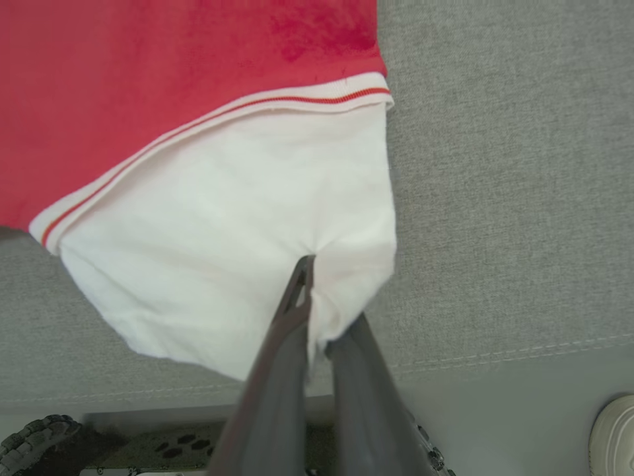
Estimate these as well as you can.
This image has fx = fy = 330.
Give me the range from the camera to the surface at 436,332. 152mm
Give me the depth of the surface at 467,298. 149mm
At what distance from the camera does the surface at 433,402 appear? 157mm
